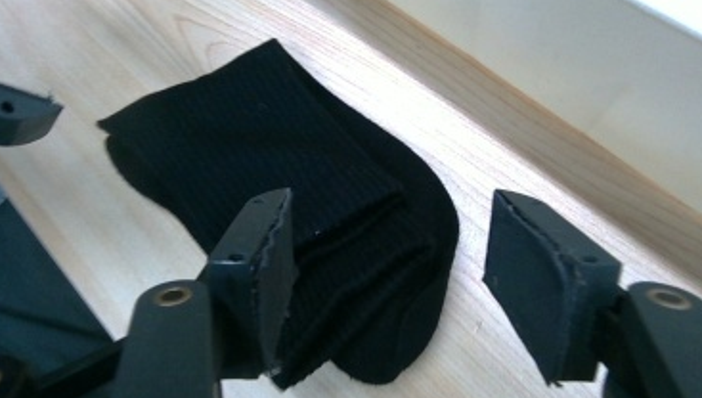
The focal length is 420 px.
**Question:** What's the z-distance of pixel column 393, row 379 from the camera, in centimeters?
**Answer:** 15.5

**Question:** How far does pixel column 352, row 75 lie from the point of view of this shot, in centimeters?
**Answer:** 19.6

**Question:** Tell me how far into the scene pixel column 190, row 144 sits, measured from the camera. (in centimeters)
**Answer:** 18.4

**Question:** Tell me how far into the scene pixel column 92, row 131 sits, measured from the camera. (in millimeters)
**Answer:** 215

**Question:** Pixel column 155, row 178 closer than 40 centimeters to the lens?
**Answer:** Yes.

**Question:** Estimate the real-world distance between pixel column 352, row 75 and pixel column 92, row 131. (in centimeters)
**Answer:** 13.8

